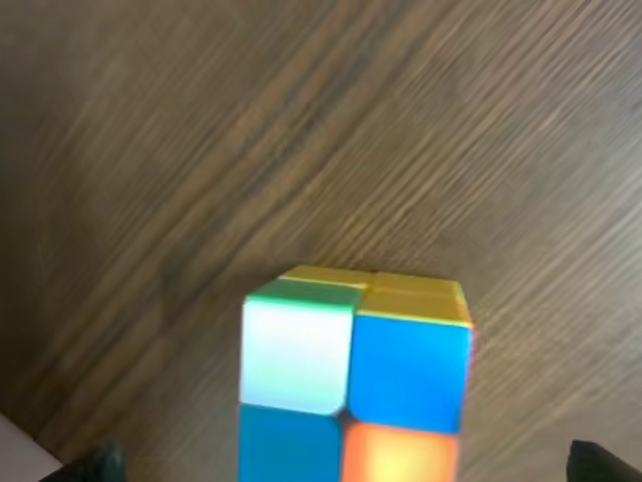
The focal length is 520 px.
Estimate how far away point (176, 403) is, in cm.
17.7
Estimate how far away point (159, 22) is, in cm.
15.6
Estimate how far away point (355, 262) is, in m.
0.16
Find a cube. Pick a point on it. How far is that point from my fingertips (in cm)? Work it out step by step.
Where the fingertips would meet: pixel (332, 472), depth ≈ 9.5 cm
Cube: pixel (290, 441), depth ≈ 11.5 cm
Forward = object depth - fingertip depth = 11.5 - 9.5 = 2.0 cm
Right of the fingertips ≈ -0.9 cm
Down from the fingertips ≈ 0.1 cm
Straight-line distance = √(forward² + right² + down²) = √(2.0² + (-0.9)² + 0.1²) = 2.2 cm
